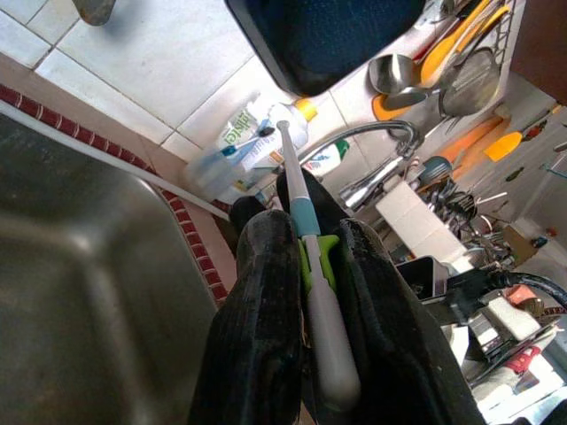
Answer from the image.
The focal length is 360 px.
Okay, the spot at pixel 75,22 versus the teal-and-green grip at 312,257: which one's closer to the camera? the teal-and-green grip at 312,257
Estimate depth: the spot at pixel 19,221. ~39.9 cm
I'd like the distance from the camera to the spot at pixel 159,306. ~42.6 cm
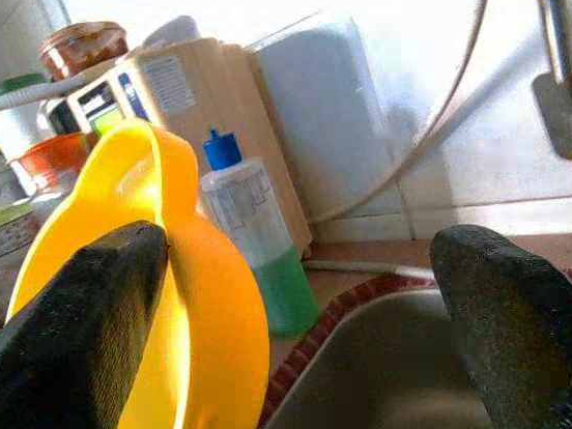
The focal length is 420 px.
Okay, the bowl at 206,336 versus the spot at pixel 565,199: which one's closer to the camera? the bowl at 206,336
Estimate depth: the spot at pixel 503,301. ~7.5 cm
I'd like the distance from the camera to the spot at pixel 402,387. ~43.5 cm
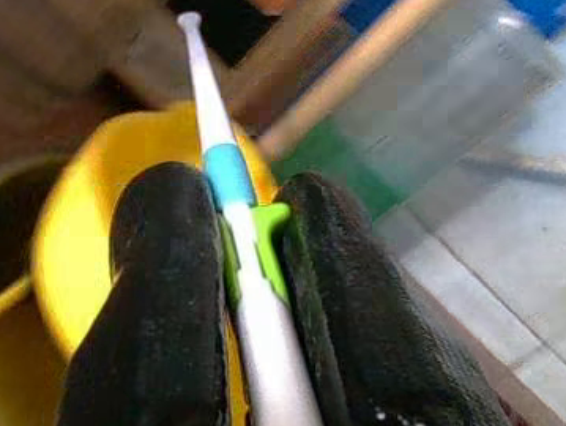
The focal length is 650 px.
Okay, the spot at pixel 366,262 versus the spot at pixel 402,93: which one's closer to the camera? the spot at pixel 366,262
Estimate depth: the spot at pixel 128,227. ~8.3 cm
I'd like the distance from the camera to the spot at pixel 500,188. ~49.7 cm
